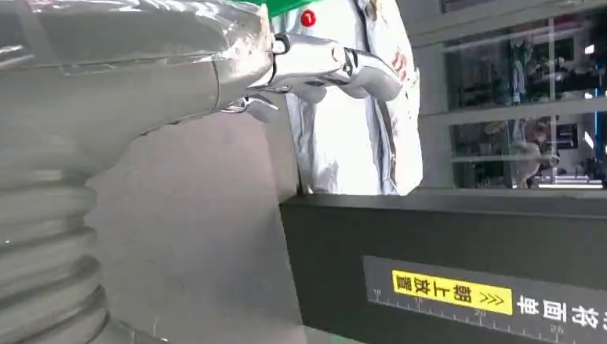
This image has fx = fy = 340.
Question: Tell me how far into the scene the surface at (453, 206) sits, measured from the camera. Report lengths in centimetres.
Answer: 24.9cm

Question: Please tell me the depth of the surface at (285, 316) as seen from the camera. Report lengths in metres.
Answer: 0.345m

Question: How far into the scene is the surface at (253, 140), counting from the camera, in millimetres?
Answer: 321mm

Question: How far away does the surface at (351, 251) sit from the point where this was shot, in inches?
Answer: 11.8in

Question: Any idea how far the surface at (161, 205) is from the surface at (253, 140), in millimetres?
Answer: 109mm

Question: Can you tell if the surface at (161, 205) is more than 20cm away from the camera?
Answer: yes

